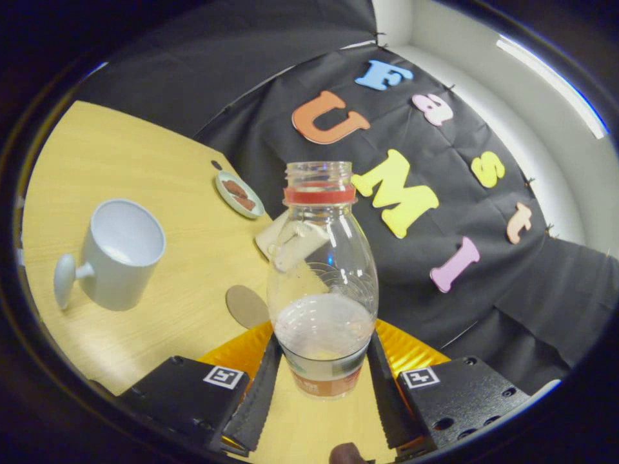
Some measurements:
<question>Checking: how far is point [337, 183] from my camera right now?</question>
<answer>3.4 inches</answer>
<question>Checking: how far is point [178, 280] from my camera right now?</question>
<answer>10.1 inches</answer>
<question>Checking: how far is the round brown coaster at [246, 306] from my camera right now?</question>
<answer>12.8 inches</answer>
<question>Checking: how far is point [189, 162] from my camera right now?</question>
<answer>22.0 inches</answer>
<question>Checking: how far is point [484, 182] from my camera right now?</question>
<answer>31.6 inches</answer>
